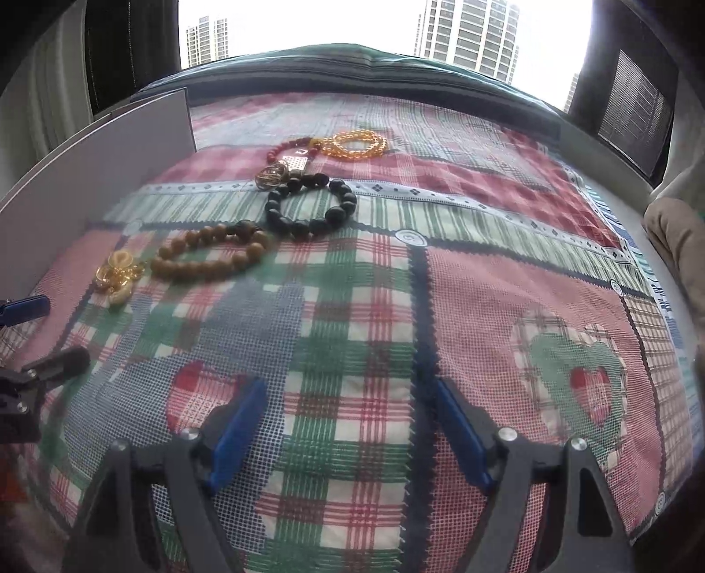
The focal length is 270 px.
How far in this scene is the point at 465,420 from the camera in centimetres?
8.1

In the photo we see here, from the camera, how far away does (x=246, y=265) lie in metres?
0.159

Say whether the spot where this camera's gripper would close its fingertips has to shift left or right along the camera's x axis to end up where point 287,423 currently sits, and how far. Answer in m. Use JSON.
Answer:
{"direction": "left", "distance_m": 0.027}

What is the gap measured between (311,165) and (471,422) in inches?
9.82

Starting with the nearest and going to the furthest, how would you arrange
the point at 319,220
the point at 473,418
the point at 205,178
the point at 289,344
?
the point at 473,418, the point at 289,344, the point at 319,220, the point at 205,178

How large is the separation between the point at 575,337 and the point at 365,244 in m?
0.162

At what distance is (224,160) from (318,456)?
309 mm

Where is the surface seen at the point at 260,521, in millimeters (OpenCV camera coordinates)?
(-35, 88, 79)

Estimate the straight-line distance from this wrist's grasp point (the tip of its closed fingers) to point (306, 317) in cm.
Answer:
3.8

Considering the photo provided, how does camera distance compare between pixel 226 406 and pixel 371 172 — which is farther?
pixel 371 172

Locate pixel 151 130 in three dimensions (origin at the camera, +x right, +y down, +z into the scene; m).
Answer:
(-0.224, -0.198, 0.198)

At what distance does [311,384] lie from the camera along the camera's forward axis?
118 mm

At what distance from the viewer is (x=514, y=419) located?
0.108m

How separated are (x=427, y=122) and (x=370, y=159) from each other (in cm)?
26.2

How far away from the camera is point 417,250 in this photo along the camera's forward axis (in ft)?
0.569

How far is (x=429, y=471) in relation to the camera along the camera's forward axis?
0.096 metres

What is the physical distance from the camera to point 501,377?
122 mm

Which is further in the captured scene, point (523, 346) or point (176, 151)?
point (176, 151)

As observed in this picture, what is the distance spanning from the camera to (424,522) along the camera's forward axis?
0.082 meters

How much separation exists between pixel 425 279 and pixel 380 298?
33mm

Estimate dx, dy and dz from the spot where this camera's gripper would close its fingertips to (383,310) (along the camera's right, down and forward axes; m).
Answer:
(0.017, -0.033, 0.012)

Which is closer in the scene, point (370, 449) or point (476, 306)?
point (370, 449)

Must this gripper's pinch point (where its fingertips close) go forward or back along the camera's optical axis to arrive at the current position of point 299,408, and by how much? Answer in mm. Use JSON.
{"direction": "back", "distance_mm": 19}

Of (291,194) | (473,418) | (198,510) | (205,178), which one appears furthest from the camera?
(205,178)

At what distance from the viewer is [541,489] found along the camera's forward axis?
0.273ft

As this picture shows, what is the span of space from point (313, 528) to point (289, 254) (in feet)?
0.493

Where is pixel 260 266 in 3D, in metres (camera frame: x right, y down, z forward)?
(-0.054, -0.023, 0.160)
